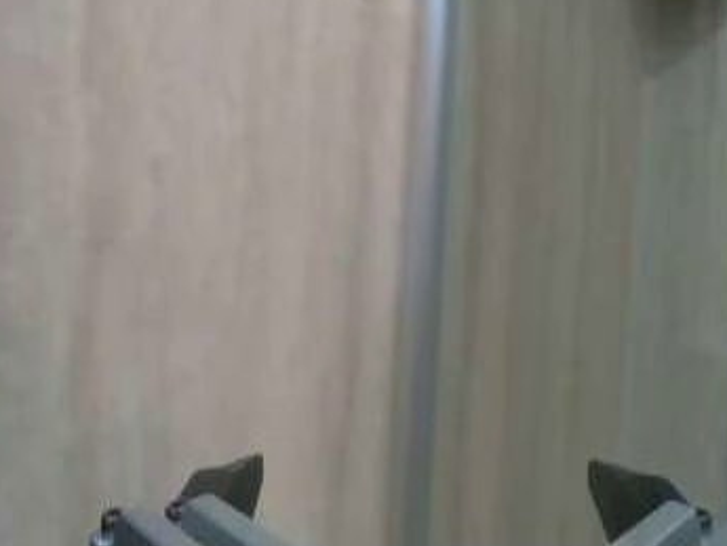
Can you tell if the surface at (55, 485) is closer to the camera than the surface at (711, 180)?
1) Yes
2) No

1)

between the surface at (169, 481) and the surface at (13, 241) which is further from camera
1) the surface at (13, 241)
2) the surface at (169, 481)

2)

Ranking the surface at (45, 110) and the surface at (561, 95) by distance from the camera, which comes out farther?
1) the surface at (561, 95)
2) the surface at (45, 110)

1)

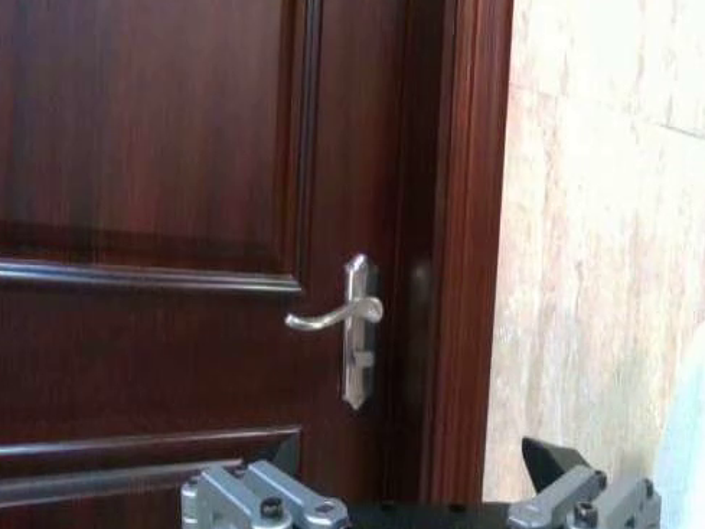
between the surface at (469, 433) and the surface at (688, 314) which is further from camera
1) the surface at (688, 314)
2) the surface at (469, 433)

1)

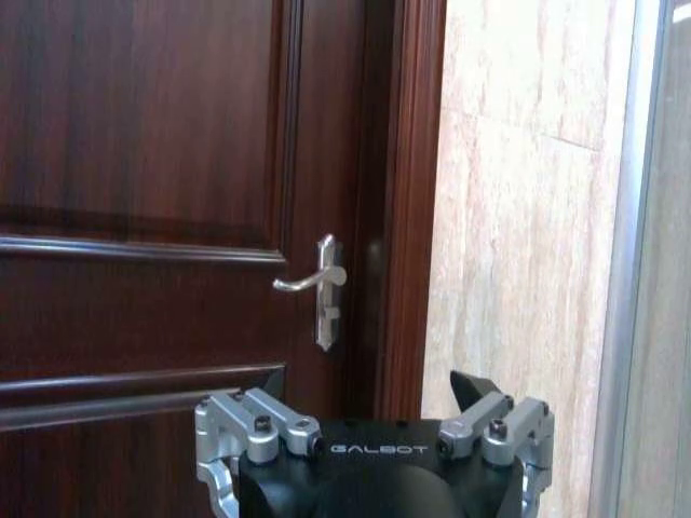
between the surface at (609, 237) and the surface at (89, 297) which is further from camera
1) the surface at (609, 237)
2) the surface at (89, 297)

1)

